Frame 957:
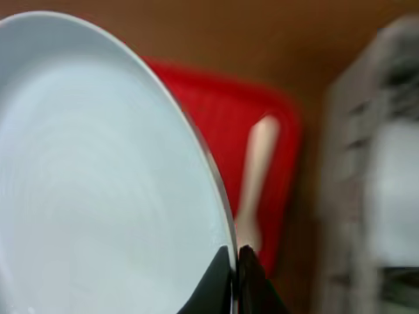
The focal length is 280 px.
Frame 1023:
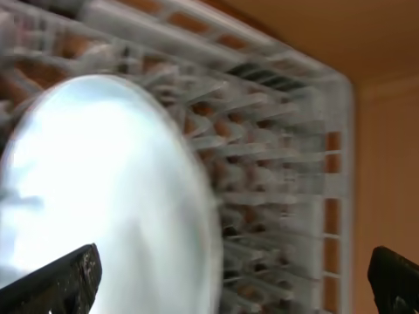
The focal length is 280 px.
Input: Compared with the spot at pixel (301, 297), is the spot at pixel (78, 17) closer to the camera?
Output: yes
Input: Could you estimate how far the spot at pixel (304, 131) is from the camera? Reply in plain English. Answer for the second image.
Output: Seen from the camera, the spot at pixel (304, 131) lies at a depth of 41.3 cm.
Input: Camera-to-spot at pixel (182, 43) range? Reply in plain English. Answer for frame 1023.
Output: The camera sees the spot at pixel (182, 43) at a depth of 27.8 cm.
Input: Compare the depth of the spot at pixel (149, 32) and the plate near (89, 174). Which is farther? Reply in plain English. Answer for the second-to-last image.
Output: In terms of distance to the camera, between the spot at pixel (149, 32) and the plate near (89, 174) the larger belongs to the spot at pixel (149, 32).
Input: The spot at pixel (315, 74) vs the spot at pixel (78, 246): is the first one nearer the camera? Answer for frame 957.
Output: no
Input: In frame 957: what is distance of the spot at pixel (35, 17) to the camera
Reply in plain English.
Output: Seen from the camera, the spot at pixel (35, 17) lies at a depth of 12.1 cm.
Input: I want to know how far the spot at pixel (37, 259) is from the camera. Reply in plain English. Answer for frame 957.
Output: The camera depth at the spot at pixel (37, 259) is 15.6 cm.
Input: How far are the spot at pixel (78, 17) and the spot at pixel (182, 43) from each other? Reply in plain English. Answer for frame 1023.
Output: Between the spot at pixel (78, 17) and the spot at pixel (182, 43), the distance is 8.9 cm.
